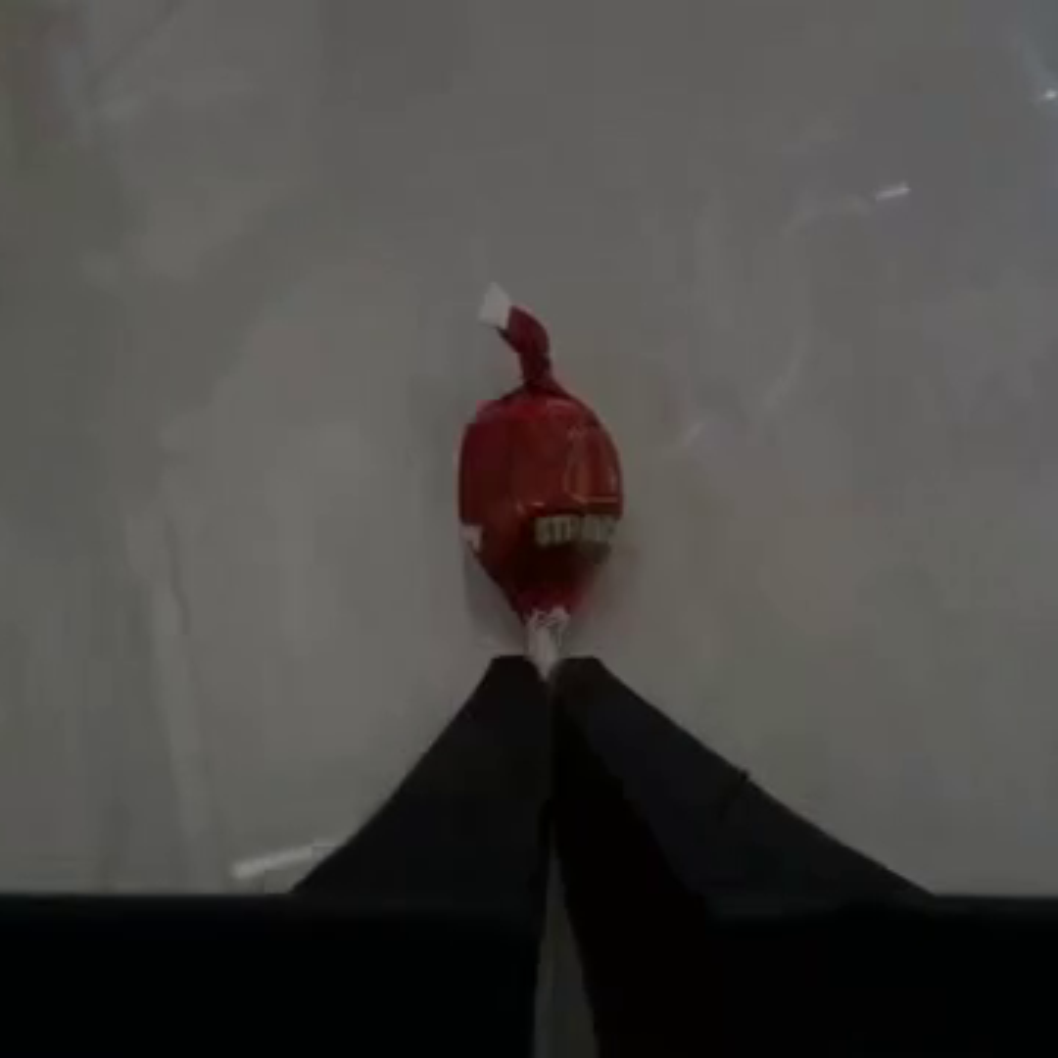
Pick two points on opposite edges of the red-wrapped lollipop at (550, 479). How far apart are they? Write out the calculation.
Real span ≈ 1.8 cm
Opposite edges: (461, 475), (622, 484)
Span in pixels = √((622 − 461)² + (484 − 475)²) = 161 px
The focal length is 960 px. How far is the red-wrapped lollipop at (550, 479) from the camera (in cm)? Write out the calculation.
Distance from the camera = focal length × real span ÷ span in pixels = 960 × 1.8 ÷ 161 = 10.7 cm
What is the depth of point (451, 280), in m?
0.122
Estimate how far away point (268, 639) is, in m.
0.105
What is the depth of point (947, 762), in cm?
9.8
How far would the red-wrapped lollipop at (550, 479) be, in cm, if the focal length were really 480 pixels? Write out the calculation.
Distance from the camera = focal length × real span ÷ span in pixels = 480 × 1.8 ÷ 161 = 5.4 cm
